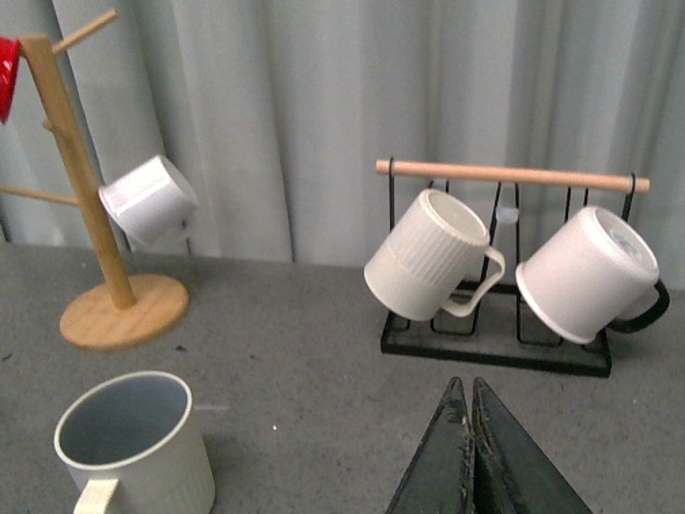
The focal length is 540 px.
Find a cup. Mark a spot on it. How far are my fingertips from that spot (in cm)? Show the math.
Where the fingertips would meet: pixel (451, 390), depth ≈ 10.0 cm
Cup: pixel (128, 439), depth ≈ 37.7 cm
Ahead = object depth − fingertip depth = 37.7 − 10.0 = 27.7 cm
Right of the fingertips ≈ -20.5 cm
Down from the fingertips ≈ 9.7 cm
Distance = √(ahead² + right² + down²) = √(27.7² + (-20.5)² + 9.7²) = 35.8 cm
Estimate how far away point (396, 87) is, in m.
0.566
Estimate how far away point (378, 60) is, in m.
0.548
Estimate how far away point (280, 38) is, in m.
0.565
